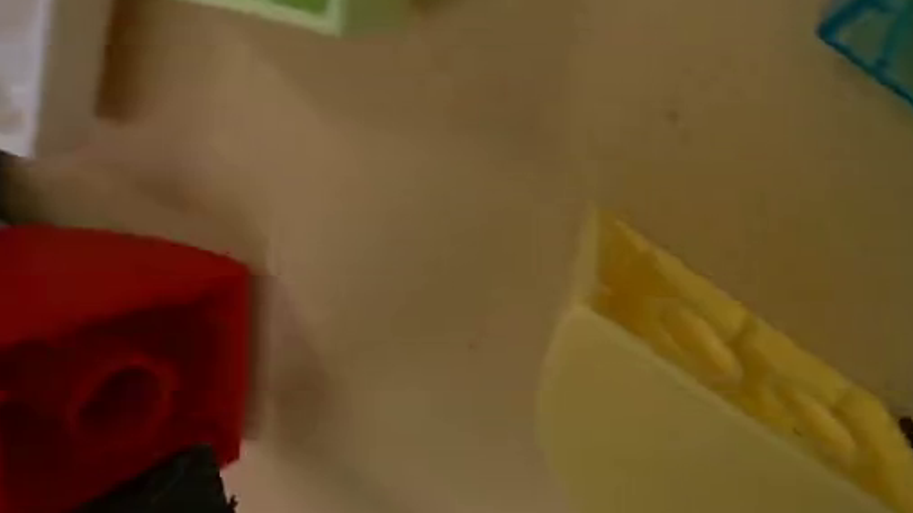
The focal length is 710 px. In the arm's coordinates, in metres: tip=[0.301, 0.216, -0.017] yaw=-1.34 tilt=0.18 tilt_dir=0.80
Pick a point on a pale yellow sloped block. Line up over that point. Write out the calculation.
Pale yellow sloped block: at (735, 477)
Where the gripper would land: (560, 442)
Gap right in the picture ≈ 0.019 m
Gap up in the picture ≈ 0.017 m, ignoring height (the point only appears below the landing spot because of the viewpoint)
Picture right, in the arm's axes = (cos(yaw), sin(yaw)) = (cos(-1.34), sin(-1.34)) = (0.229, -0.973)
Picture up, in the arm's axes = (-sin(yaw), cos(yaw)) = (0.973, 0.229)
Move = gap right × picture right + gap up × picture up = 0.019 × (0.229, -0.973) + 0.017 × (0.973, 0.229) = (0.021, -0.015) m
Goal = tip + move = (0.301, 0.216) + (0.021, -0.015) = (0.322, 0.201) m
Distance to move = √(0.021² + (-0.015)²) = 0.026 m
Lined up before the move (within 0.02 m)? 0.026 ≥ 0.02, so no
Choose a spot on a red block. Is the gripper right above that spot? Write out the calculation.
Red block: at (114, 382)
Where the gripper would land: (560, 442)
Gap right in the picture ≈ -0.056 m
Gap up in the picture ≈ 0.016 m
Picture right, in the arm's axes = (cos(yaw), sin(yaw)) = (cos(-1.34), sin(-1.34)) = (0.229, -0.973)
Picture up, in the arm's axes = (-sin(yaw), cos(yaw)) = (0.973, 0.229)
Move = gap right × picture right + gap up × picture up = -0.056 × (0.229, -0.973) + 0.016 × (0.973, 0.229) = (0.003, 0.058) m
Goal = tip + move = (0.301, 0.216) + (0.003, 0.058) = (0.304, 0.274) m
Distance to move = √(0.003² + 0.058²) = 0.058 m
Lined up (within 0.02 m)? 0.058 ≥ 0.02, so no
